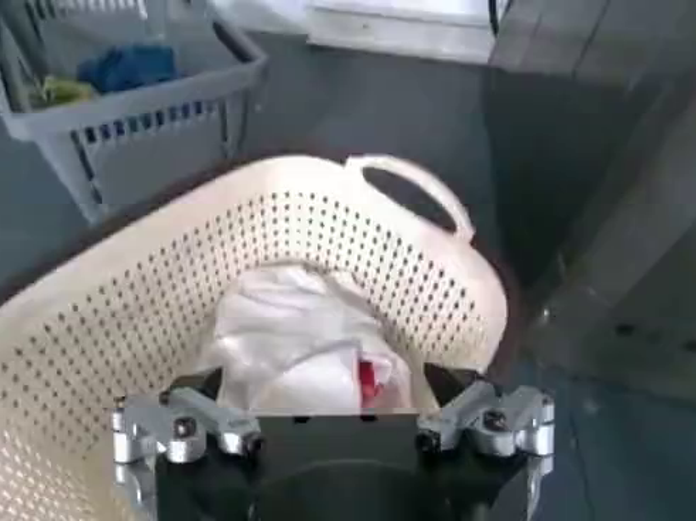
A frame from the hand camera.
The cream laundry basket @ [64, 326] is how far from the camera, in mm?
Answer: approx. 394 mm
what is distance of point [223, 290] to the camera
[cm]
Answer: approx. 55.0 cm
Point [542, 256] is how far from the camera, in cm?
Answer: approx. 62.4 cm
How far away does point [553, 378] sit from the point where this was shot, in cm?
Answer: approx. 64.1 cm
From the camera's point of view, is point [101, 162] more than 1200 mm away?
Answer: no
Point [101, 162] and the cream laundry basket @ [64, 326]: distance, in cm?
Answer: approx. 27.5 cm
